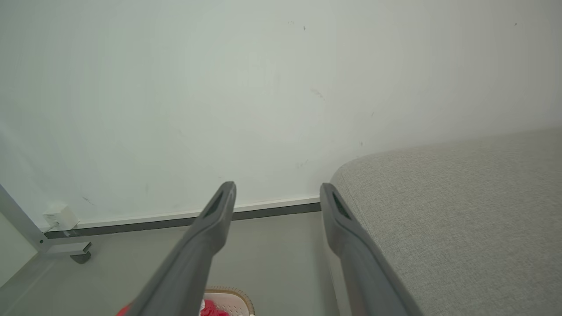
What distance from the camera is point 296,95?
60.3cm

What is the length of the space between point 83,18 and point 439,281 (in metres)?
0.873

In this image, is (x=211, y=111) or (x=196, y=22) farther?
(x=211, y=111)

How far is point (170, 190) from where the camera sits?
0.772 metres

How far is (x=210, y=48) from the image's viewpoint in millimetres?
545

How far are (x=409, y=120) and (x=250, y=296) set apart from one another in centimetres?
67.4

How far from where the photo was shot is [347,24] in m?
0.514

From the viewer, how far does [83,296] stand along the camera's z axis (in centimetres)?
63.7

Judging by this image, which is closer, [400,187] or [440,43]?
[400,187]

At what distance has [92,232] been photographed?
2.840 feet

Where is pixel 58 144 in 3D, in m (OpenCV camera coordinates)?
(-0.734, -0.102, 0.681)

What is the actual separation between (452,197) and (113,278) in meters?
0.927

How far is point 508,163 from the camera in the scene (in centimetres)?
29.9

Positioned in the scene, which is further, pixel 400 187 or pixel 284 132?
pixel 284 132

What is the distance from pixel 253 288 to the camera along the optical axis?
1.932ft

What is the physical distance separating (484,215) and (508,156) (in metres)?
0.159

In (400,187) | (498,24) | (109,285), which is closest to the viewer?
(400,187)

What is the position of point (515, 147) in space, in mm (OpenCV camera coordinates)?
(381, -44, 330)

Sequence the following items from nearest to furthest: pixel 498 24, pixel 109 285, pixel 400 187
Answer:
pixel 400 187 < pixel 498 24 < pixel 109 285

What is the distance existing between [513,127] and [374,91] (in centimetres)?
47.4

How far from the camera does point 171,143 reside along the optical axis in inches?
26.77

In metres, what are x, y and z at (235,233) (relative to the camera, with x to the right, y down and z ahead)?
(-0.165, 0.212, 0.779)
